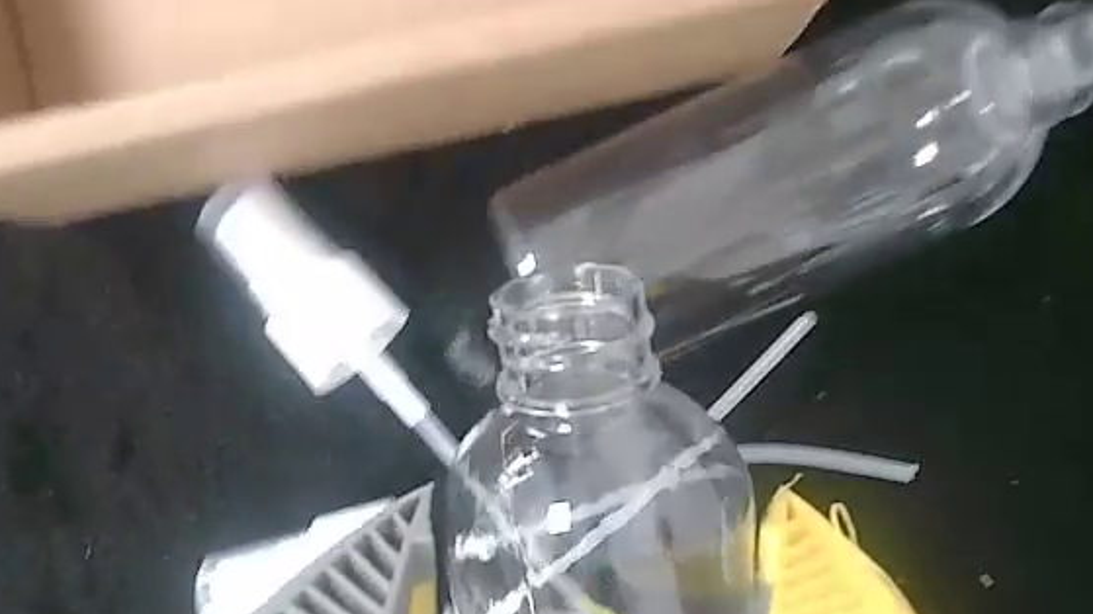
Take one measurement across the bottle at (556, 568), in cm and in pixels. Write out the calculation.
True size ≈ 4.2 cm
Opposite edges: (448, 568), (751, 568)
Apparent size = 751 - 448 = 303 px
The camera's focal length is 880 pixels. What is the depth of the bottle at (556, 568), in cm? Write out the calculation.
Depth = focal length × true size / apparent size = 880 × 4.2 / 303 = 12.2 cm
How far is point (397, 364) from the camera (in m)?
0.23
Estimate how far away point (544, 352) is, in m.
0.12
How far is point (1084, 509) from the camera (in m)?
0.21
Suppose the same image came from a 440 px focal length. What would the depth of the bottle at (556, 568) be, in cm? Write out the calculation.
Depth = focal length × true size / apparent size = 440 × 4.2 / 303 = 6.1 cm
